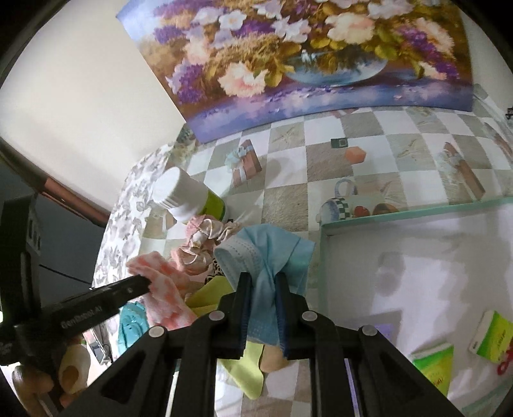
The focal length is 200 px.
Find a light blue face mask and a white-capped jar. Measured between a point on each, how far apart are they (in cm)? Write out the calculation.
Light blue face mask: at (262, 251), depth ≈ 12.4 cm
White-capped jar: at (184, 196), depth ≈ 20.8 cm
Offset across the image ≈ 9.9 cm
Depth offset = 20.8 - 12.4 = 8.4 cm
Distance = sqrt(offset across the image^2 + depth offset^2) = sqrt(9.9^2 + 8.4^2) = 13.0 cm
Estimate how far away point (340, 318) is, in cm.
16.6
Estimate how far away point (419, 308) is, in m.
0.132
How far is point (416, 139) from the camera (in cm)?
19.1
